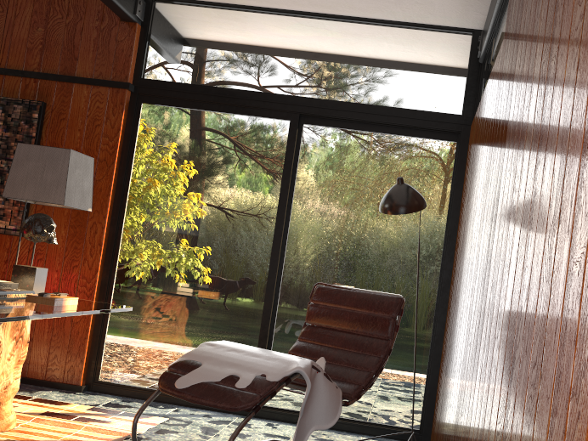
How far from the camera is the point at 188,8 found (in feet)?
16.3

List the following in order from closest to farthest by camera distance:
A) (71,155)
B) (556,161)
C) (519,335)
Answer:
1. (556,161)
2. (519,335)
3. (71,155)

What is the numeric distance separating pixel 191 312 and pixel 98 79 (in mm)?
1603

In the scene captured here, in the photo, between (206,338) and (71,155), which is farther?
(206,338)

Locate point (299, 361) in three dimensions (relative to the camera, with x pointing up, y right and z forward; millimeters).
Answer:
(-615, 25, 3285)

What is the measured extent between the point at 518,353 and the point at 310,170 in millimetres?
3375

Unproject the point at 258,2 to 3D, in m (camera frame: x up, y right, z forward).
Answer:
(1.38, -0.22, 4.82)

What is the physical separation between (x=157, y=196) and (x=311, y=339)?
4.82 ft

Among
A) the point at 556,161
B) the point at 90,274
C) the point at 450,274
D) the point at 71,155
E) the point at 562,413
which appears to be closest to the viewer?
the point at 562,413

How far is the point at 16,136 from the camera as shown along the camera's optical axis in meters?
4.92

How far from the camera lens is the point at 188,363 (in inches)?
135

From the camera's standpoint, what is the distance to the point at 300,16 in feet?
15.9

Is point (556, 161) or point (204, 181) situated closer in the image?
point (556, 161)

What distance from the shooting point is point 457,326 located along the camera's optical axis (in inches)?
135

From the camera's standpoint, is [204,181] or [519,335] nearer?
[519,335]

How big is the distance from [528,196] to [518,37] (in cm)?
89

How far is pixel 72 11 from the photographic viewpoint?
5014 millimetres

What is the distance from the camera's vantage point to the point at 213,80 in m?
4.91

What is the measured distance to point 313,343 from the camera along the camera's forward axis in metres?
4.13

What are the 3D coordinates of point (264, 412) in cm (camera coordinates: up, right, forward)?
(-118, -18, 466)

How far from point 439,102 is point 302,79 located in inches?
34.6

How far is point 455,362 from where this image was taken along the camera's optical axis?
324 centimetres

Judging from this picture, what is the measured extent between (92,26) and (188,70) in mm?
678
